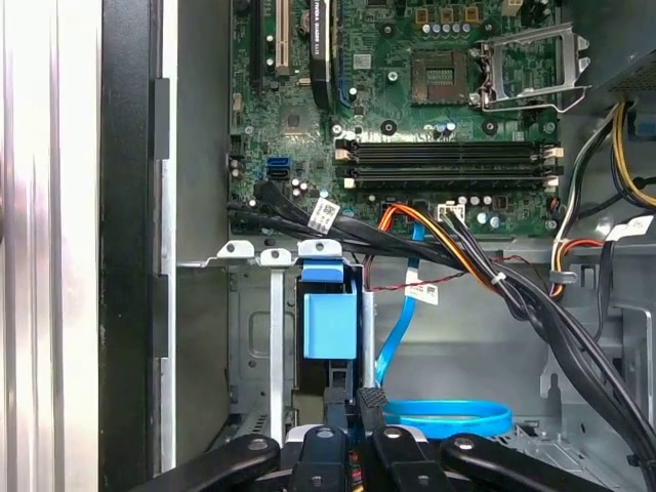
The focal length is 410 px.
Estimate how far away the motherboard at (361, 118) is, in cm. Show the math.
True size ≈ 24.3 cm
Opposite edges: (231, 118), (557, 118)
Apparent size = 557 - 231 = 326 px
Distance = focal length × true size / apparent size = 410 × 24.3 / 326 = 30.6 cm
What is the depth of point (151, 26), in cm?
15.2
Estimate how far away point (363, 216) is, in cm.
30.3
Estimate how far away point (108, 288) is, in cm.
15.0
